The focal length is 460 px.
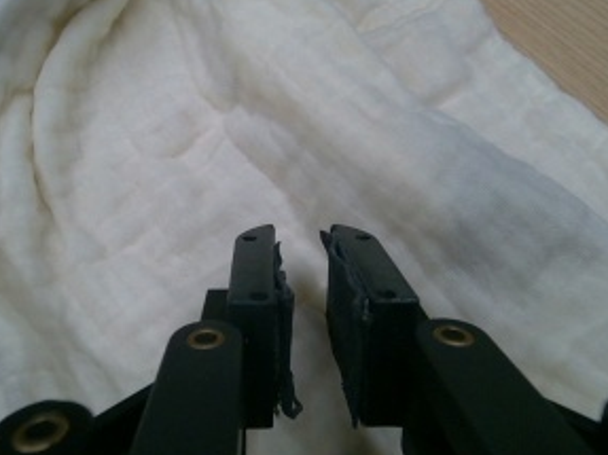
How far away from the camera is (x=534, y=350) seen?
9.8cm

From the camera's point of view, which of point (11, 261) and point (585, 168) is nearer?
point (11, 261)

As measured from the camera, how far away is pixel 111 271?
11.8 cm

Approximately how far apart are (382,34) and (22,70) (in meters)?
0.119

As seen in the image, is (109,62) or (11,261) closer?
(11,261)

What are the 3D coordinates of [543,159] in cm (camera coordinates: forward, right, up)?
(14.0, 6.9, 2.0)

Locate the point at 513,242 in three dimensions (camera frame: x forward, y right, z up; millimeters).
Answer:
(119, 52, -4)

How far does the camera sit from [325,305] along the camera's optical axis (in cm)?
10.0

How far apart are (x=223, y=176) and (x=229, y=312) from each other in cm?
6.9

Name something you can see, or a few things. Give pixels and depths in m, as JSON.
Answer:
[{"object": "fabric", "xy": [166, 189], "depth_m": 0.129}]

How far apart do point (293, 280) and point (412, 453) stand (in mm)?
43

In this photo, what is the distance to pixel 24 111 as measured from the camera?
13.7cm

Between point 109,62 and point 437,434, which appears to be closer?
point 437,434

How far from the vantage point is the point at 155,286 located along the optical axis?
117mm

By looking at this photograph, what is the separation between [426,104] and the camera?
14.3 centimetres

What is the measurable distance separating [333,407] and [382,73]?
0.097m

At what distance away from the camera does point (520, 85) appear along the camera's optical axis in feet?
0.494

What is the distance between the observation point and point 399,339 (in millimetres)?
72
